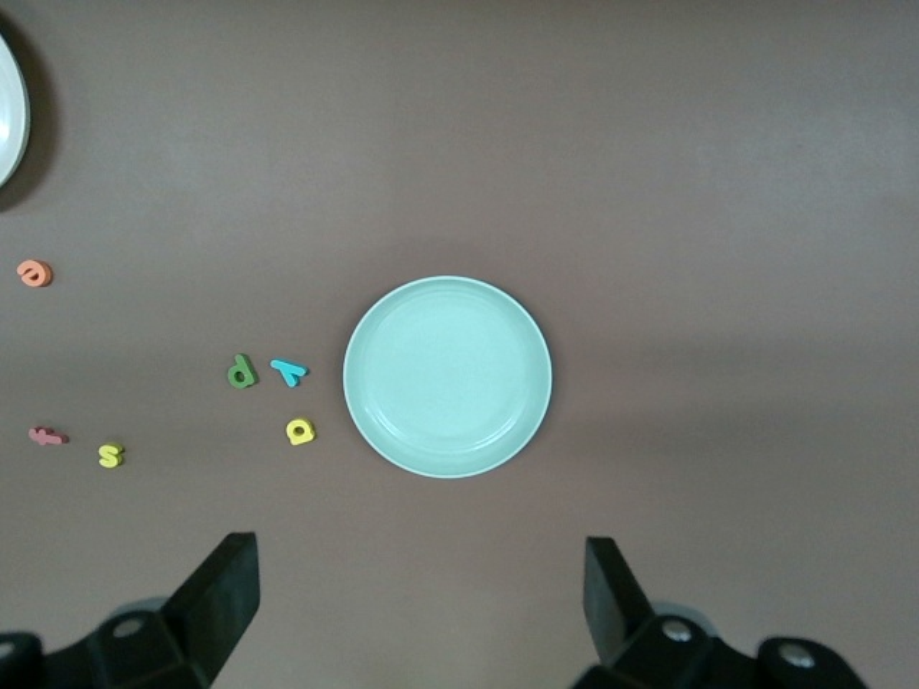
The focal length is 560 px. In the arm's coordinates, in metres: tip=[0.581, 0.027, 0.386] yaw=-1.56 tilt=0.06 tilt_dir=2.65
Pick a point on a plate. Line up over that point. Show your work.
Plate: at (448, 365)
Spot straight below the gripper: (459, 341)
Error right in the picture ≈ -0.011 m
Error up in the picture ≈ -0.024 m
Picture right, in the arm's axes = (cos(yaw), sin(yaw)) = (cos(-1.56), sin(-1.56)) = (0.011, -1.000)
Picture up, in the arm's axes = (-sin(yaw), cos(yaw)) = (1.000, 0.011)
Move = error right * picture right + error up * picture up = -0.011 * (0.011, -1.000) + (-0.024) * (1.000, 0.011) = (-0.024, 0.011) m
Target = tip + move = (0.581, 0.027) + (-0.024, 0.011) = (0.557, 0.038) m
Length of the move = sqrt((-0.024)^2 + 0.011^2) = 0.026 m
Lined up before moving (within 0.02 m)? 0.026 >= 0.02, so no
